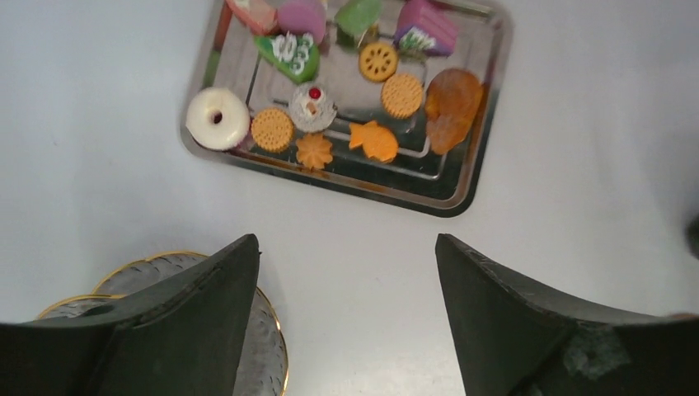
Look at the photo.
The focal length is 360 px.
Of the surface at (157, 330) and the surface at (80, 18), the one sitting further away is the surface at (80, 18).
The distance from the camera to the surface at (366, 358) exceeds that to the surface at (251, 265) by 27 centimetres.
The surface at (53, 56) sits 43 centimetres from the camera.
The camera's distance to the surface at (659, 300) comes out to 40 centimetres.
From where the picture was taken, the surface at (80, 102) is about 43 centimetres away.
